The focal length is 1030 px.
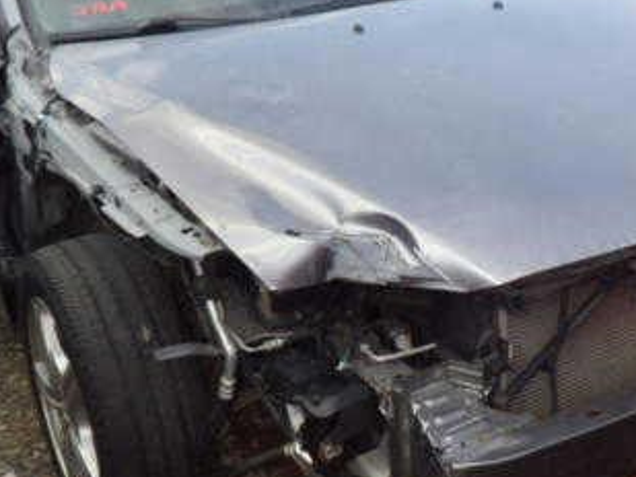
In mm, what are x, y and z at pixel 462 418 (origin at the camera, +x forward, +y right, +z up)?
(1767, 247, -307)

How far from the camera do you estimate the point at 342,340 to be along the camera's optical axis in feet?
6.34

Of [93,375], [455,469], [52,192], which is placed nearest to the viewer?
[455,469]

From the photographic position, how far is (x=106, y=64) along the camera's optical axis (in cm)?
237

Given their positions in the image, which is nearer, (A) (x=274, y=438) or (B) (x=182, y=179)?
(B) (x=182, y=179)

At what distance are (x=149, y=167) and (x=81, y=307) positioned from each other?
1.05 feet

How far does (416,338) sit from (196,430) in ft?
1.62

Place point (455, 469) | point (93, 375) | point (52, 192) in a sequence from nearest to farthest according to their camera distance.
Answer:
1. point (455, 469)
2. point (93, 375)
3. point (52, 192)

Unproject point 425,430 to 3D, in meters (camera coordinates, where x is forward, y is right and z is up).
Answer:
(1.74, 0.18, -0.32)

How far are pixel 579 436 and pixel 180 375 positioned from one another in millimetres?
792

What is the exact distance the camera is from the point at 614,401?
6.15ft

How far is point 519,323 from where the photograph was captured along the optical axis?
6.04ft

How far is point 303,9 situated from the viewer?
2.60 meters

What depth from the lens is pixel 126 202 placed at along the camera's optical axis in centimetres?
209

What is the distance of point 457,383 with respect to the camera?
1816 millimetres

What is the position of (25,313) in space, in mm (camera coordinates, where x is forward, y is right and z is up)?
(2485, -680, -173)

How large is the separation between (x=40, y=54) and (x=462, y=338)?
1.24 m

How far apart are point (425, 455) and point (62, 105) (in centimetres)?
118

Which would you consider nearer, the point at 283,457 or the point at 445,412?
the point at 445,412

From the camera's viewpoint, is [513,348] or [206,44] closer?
[513,348]

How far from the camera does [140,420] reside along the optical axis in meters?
2.07

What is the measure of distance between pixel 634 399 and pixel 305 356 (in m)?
0.61

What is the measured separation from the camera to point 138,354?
209 cm
